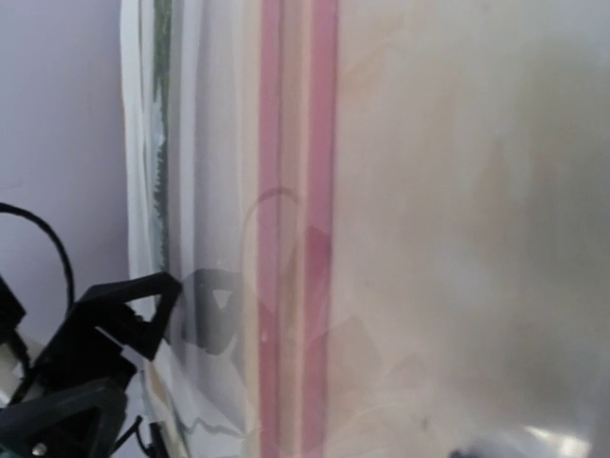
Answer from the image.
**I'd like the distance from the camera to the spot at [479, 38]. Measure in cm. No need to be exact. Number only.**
8

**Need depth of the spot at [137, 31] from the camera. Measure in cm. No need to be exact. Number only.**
44

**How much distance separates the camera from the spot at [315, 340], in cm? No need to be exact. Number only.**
15

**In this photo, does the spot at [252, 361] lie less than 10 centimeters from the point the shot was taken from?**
no

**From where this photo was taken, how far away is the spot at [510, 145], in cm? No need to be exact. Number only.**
8

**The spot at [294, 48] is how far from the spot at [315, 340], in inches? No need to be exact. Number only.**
4

